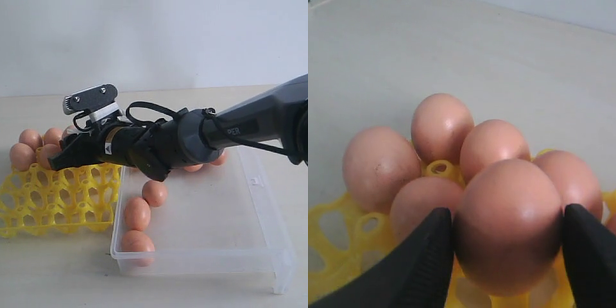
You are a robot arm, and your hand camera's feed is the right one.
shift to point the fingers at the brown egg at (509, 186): right 1 millimeter and up 22 millimeters
